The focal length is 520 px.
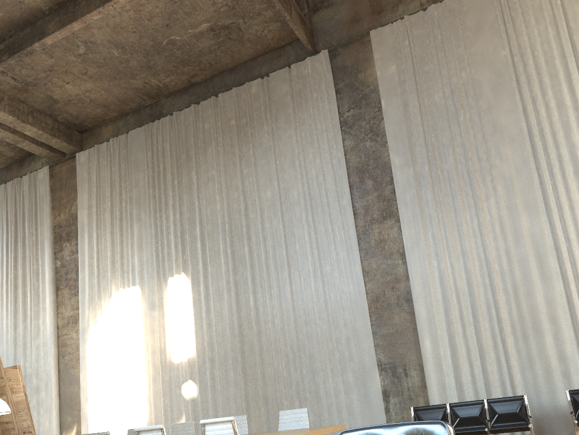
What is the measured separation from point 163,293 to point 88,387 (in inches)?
125

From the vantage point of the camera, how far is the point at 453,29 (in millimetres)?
11016

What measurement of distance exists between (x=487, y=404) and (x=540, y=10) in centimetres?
729

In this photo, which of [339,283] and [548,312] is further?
[339,283]

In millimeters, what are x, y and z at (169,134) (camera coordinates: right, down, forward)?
(-3039, -2070, 13711)

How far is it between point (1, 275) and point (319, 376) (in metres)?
10.4

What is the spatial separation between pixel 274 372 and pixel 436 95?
646 cm

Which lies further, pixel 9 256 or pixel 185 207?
pixel 9 256

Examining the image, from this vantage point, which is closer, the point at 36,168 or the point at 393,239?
the point at 393,239

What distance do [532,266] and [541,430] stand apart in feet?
9.06

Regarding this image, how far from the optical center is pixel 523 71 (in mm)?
10202

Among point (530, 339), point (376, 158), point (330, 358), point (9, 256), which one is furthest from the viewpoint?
point (9, 256)

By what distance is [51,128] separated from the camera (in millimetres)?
14482

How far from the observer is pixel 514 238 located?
9369mm

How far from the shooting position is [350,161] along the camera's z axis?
37.5 feet

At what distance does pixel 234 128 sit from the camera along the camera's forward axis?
12.8 meters

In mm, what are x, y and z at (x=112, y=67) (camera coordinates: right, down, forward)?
(-4198, -3520, 13019)

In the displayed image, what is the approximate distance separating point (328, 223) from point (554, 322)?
4646 mm

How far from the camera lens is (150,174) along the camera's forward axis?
1360cm

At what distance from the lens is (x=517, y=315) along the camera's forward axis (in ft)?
29.5

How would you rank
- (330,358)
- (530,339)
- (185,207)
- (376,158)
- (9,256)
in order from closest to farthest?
1. (530,339)
2. (330,358)
3. (376,158)
4. (185,207)
5. (9,256)

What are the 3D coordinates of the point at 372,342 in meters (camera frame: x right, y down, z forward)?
(1.62, 2.41, 9.97)

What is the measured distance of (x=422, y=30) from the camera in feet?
37.2
